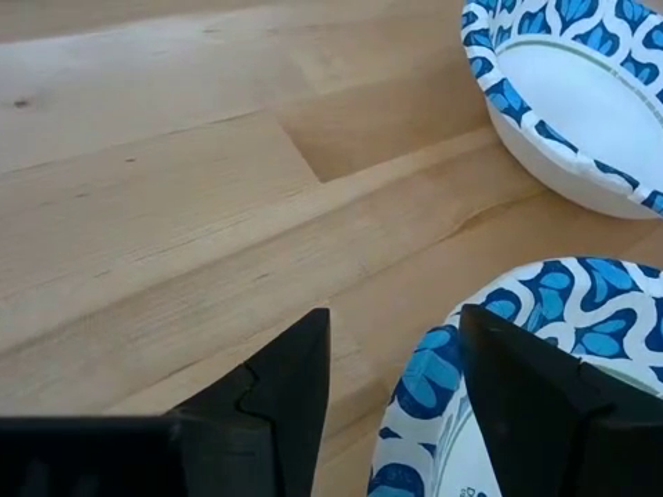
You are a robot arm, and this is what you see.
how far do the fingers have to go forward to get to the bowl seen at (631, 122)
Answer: 18.0 cm
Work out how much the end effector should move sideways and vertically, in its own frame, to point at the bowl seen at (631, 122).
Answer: right: 15.8 cm / up: 3.8 cm
